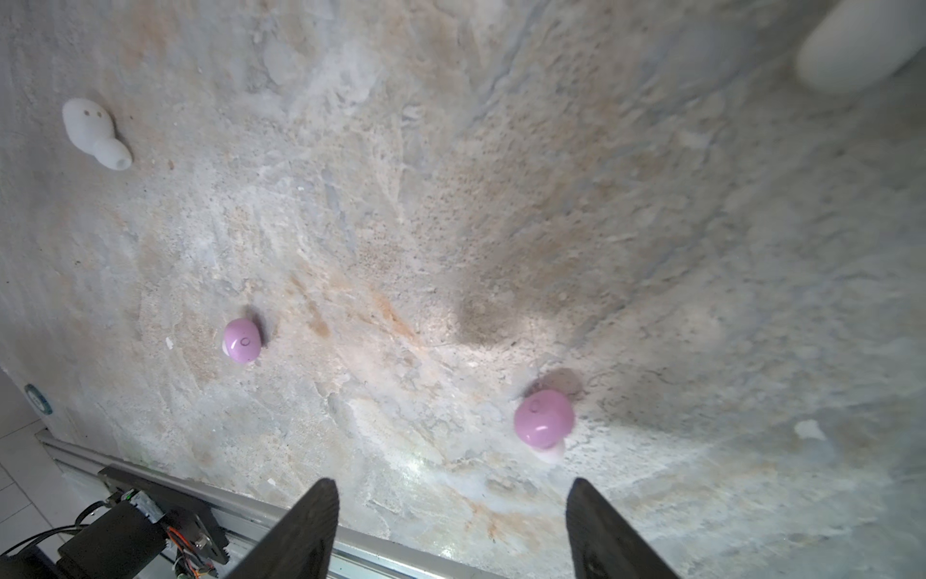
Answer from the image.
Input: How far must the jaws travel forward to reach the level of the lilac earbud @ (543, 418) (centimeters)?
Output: 1.8 cm.
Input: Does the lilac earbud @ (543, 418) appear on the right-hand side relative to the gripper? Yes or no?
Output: Yes.
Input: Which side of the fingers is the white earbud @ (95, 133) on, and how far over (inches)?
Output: Left by 6.2 in.
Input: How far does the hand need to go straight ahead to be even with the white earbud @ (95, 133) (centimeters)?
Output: 9.6 cm.
